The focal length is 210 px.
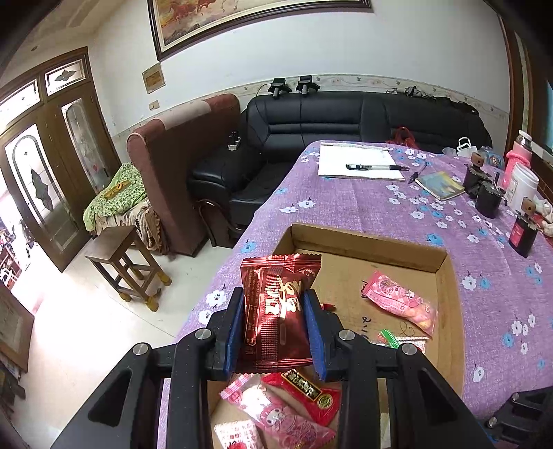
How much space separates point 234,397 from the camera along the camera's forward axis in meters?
0.139

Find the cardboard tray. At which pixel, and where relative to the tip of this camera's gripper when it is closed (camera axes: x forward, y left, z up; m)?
(366,238), offset (0.094, -0.106, 0.034)

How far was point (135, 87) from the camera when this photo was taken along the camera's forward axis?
1.561 meters

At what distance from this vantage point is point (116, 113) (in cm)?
185.5

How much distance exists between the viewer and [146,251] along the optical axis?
1091mm

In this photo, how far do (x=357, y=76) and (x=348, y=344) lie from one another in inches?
65.58

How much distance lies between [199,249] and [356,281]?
1399mm

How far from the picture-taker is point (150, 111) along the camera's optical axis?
5.763ft

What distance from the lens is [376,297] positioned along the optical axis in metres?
0.188

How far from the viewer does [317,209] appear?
12.87 inches

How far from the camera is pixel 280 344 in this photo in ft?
0.307

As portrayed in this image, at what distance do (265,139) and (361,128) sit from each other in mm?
651

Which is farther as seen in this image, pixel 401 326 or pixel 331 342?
pixel 401 326

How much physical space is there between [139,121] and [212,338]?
9.186 feet

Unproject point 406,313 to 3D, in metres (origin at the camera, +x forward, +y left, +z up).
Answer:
(0.168, -0.130, -0.074)

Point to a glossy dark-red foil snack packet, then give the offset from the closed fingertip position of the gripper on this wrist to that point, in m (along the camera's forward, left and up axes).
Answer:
(278,311), offset (-0.028, -0.003, -0.002)

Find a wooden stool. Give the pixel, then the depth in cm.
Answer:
(126,259), 120.9 cm

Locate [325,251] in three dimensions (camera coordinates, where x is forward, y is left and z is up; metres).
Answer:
(0.261, -0.066, -0.017)

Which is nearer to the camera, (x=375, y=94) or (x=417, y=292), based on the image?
(x=417, y=292)
